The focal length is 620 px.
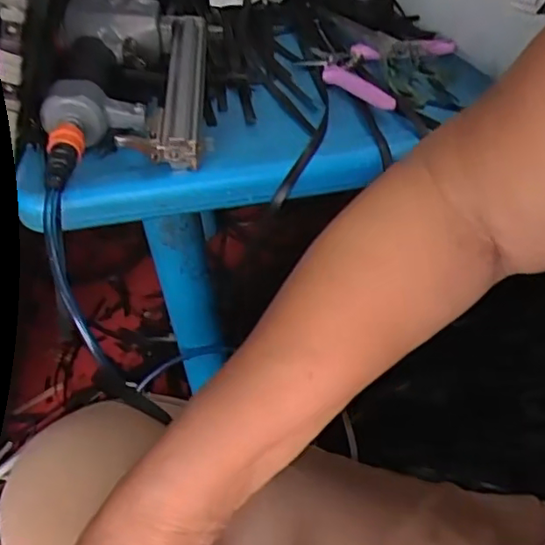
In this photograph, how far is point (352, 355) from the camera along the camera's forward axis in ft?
0.94

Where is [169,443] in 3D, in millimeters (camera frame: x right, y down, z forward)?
(-43, 71, 256)

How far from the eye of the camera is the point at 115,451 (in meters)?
0.35

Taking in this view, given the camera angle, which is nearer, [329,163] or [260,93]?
[329,163]

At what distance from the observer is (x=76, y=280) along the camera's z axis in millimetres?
1198

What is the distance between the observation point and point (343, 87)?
0.58m

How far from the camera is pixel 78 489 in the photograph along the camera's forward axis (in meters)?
0.34

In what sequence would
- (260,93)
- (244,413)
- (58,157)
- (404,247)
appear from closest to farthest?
(244,413)
(404,247)
(58,157)
(260,93)

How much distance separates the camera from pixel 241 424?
26.3 centimetres

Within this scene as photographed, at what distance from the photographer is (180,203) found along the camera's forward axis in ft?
1.70

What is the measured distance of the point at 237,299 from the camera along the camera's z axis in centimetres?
120.4

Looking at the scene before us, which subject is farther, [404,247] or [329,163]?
[329,163]

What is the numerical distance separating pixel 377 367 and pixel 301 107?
0.34 meters

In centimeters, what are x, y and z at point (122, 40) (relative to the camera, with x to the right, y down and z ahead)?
(-14.9, -23.0, 60.8)

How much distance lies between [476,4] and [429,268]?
40.0cm

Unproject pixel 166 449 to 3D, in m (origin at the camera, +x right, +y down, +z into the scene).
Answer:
(-0.044, 0.073, 0.255)

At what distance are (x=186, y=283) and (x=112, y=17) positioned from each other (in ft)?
0.92

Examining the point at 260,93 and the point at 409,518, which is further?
the point at 260,93

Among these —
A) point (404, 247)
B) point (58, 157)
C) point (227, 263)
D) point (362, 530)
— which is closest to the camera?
point (404, 247)

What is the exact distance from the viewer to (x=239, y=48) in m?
0.65

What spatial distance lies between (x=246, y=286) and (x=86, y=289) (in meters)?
0.30

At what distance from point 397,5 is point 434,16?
85 millimetres

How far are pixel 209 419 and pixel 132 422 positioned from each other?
0.387ft
